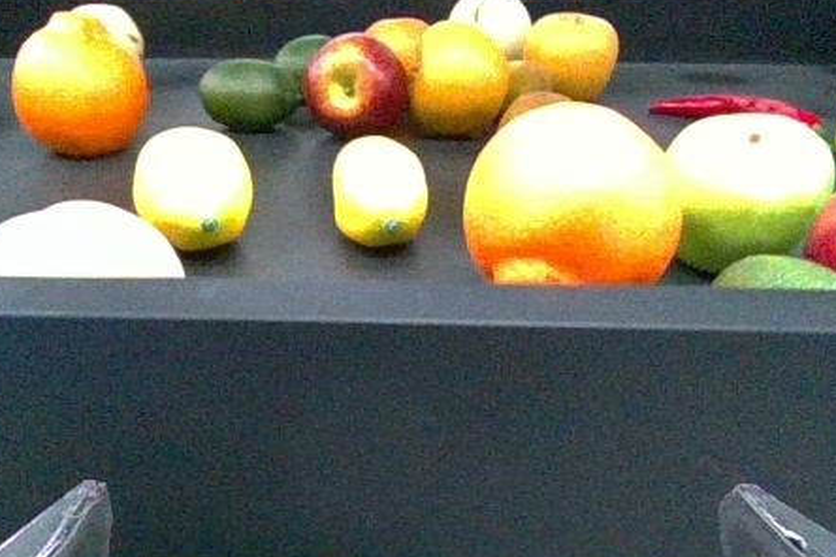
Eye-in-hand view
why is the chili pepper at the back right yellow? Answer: It isn't yellow, the chili pepper is red.
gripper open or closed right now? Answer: Open
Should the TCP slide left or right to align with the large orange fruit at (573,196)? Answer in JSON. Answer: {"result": "right"}
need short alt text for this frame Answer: Assorted fruit and a chili pepper in a dark bin, seen from above a gripper's two fingertips.
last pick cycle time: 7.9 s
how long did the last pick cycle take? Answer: 7.9 s
